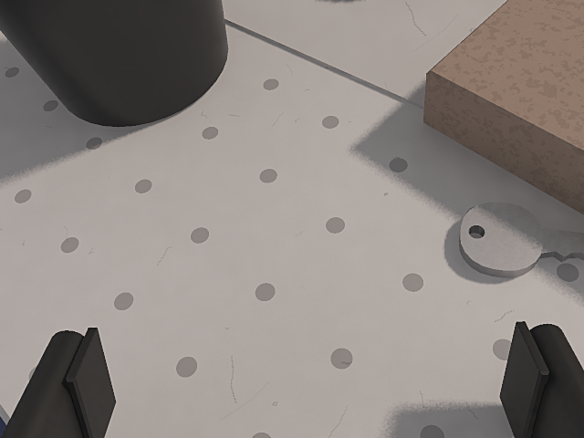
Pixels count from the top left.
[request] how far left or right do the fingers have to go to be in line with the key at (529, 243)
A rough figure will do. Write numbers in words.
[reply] Six centimetres to the right.
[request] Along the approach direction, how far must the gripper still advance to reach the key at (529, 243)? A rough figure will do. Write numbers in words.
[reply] Three centimetres.
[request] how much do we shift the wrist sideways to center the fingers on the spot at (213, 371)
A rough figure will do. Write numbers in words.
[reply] Two centimetres to the left.
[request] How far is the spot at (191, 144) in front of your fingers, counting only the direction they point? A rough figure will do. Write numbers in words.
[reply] Eight centimetres.
